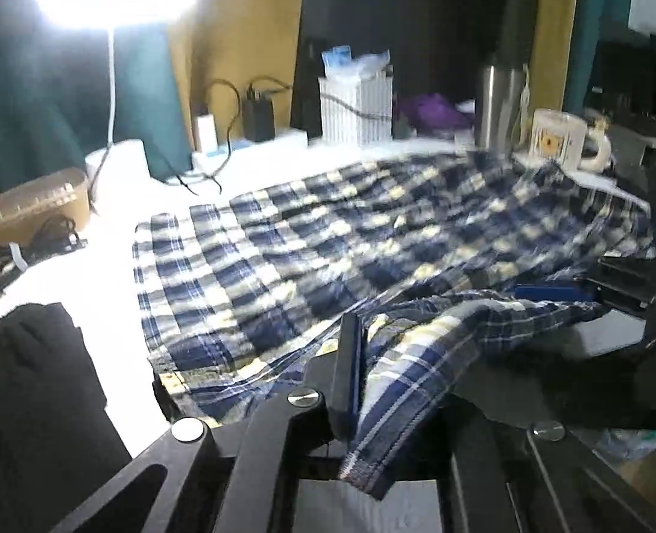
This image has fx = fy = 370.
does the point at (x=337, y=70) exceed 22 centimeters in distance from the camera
yes
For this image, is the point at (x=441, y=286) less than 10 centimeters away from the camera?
no
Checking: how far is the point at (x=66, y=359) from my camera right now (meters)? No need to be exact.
Maybe 0.22 meters.
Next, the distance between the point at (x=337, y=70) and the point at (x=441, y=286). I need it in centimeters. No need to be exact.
approx 42 centimeters
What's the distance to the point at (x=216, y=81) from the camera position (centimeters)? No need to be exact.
The camera is 51 centimeters from the point at (x=216, y=81).
